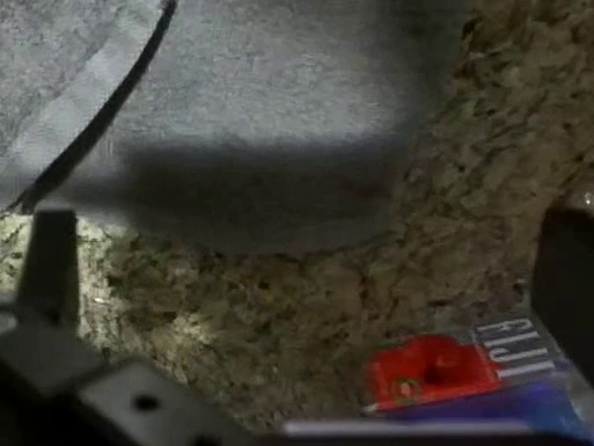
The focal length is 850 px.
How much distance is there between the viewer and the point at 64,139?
0.357 meters

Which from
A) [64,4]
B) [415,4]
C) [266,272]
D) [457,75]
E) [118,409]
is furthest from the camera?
[266,272]

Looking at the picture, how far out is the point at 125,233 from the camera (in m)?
0.463

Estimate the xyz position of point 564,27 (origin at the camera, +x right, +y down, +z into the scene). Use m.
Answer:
(0.124, -0.093, 0.421)

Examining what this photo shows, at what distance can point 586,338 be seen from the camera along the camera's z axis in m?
0.155

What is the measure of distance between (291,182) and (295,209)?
0.018 metres

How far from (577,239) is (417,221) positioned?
12.89 inches

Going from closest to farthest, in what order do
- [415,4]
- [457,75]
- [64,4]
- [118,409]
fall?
[118,409] → [64,4] → [415,4] → [457,75]

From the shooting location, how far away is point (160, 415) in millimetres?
90

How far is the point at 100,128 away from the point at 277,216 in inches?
4.11

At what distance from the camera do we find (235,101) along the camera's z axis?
0.390 meters

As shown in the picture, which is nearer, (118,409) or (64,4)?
(118,409)

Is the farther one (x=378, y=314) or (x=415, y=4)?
(x=378, y=314)

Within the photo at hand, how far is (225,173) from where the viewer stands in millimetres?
417

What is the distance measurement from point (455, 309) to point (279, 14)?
0.762 feet

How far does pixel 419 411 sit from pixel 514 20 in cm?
21.0

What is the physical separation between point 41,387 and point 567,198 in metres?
0.423

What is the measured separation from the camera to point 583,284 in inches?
6.12

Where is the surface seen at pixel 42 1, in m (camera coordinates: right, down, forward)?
(-0.104, -0.091, 0.333)

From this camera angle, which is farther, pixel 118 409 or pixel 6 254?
pixel 6 254

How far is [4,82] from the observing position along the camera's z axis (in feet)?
1.144

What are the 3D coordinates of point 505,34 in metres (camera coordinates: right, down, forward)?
(0.097, -0.090, 0.419)

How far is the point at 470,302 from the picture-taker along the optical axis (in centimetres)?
52.3
